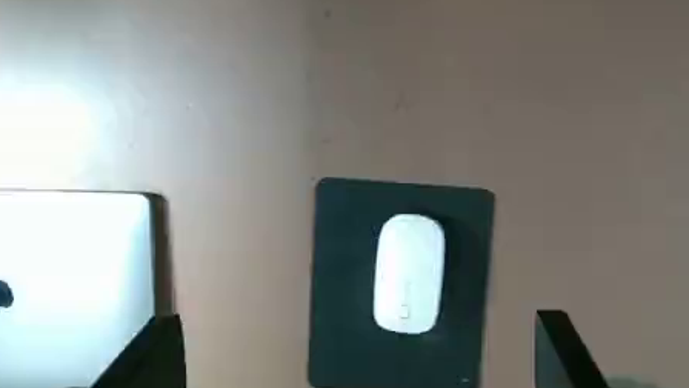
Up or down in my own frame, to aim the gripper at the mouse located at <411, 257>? down
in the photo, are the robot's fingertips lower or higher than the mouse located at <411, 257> lower
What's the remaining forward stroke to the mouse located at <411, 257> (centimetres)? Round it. approximately 36 cm
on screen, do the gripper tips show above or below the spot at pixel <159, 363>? above
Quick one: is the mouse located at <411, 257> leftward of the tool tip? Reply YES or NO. NO
